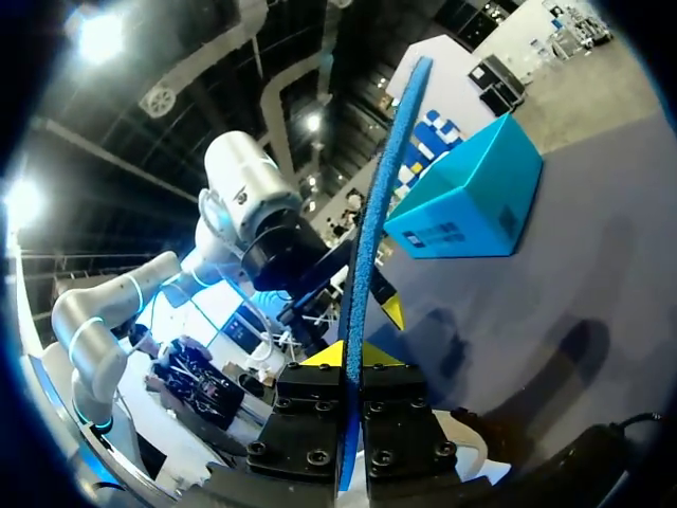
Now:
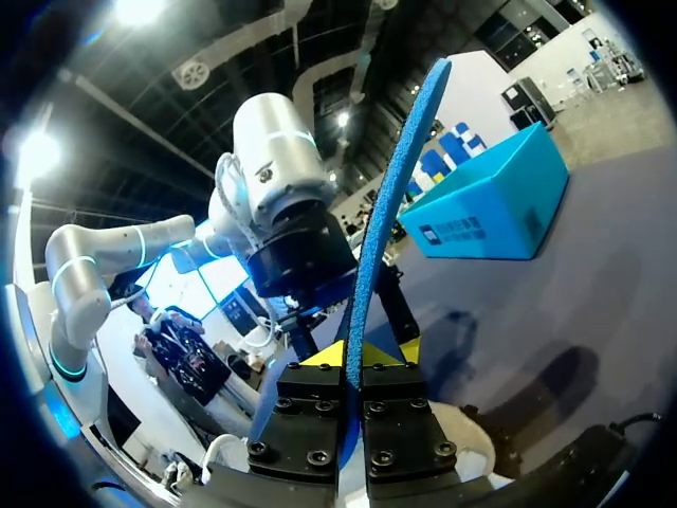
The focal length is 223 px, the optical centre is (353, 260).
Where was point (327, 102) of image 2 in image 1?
[295, 107]
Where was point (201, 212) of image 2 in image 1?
[188, 237]
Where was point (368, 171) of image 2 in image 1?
[347, 170]
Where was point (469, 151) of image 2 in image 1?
[443, 137]
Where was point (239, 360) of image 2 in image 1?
[250, 378]
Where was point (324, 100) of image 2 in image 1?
[292, 106]
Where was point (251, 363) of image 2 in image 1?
[262, 379]
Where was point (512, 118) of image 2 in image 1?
[481, 97]
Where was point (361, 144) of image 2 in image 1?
[335, 145]
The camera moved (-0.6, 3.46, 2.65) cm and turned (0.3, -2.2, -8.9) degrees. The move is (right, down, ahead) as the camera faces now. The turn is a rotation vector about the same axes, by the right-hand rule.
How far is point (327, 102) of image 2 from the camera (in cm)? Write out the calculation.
Same point in image 1: (295, 107)
Lens distortion: too large to triangulate
Estimated depth ≈ 539.6 cm
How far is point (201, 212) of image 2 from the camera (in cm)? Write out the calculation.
Same point in image 1: (188, 237)
Lens distortion: too large to triangulate
Estimated depth ≈ 551.5 cm
